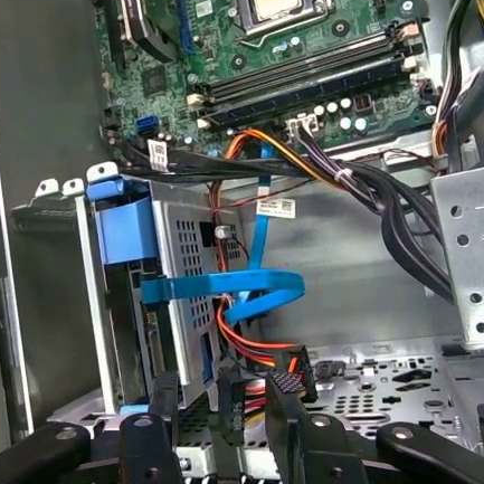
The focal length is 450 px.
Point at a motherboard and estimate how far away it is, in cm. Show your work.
Pixel: (224, 39)
Edge pixels: (101, 51), (424, 51)
Span in pixels = 424 - 101 = 323 px
Actual span ~ 25.4 cm
Depth = focal length * actual span / span in pixels = 450 * 25.4 / 323 = 35.4 cm
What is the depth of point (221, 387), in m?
0.166
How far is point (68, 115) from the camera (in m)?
0.318
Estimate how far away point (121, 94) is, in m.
0.377
